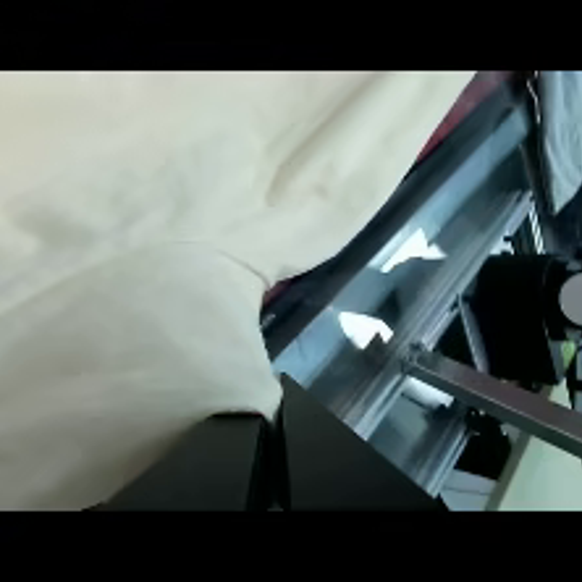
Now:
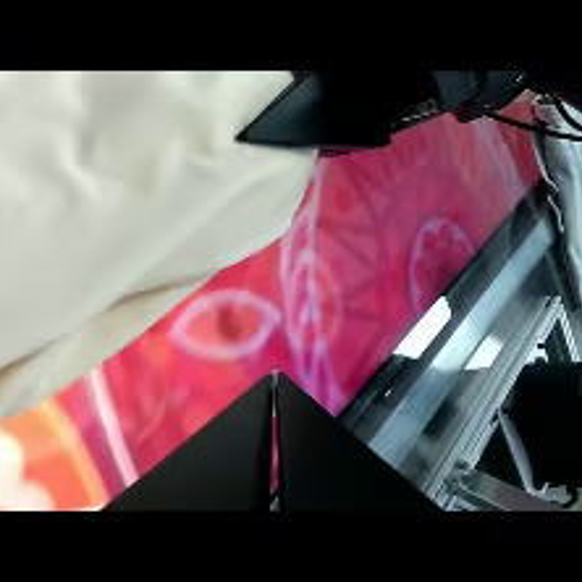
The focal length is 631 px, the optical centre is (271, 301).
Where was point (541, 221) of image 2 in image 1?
[517, 109]
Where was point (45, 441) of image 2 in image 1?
out of view
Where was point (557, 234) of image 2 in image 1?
[533, 125]
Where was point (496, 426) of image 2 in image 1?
[456, 313]
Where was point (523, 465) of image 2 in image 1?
[480, 355]
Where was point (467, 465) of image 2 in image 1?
[424, 346]
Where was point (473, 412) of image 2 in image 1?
[432, 298]
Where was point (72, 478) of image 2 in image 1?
out of view
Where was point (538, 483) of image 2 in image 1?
[495, 374]
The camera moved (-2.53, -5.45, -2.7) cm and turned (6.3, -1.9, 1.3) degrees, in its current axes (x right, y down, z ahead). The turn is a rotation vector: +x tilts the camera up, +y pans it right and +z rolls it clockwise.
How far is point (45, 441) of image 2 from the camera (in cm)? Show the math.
Match in image 1: out of view, so can't triangulate
Depth ≈ 33.6 cm
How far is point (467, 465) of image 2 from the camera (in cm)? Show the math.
Match in image 1: (424, 346)
Lens distortion: small
Without the rotation = (424, 346) rotated by (-6.3, 1.9, -1.3) degrees = (450, 413)
Shift in y = 413 - 465 = -52 px
Pixels from centre = 413 - 301 = 112 px
Depth = (focal length × move down - pixels from centre × move ahead) / shift = (631 × (-5.45) - 112 × (-2.7)) / (-52) = (-3438.95 - (-302.4)) / (-52) = -3136.55 / (-52) = 60.3 cm
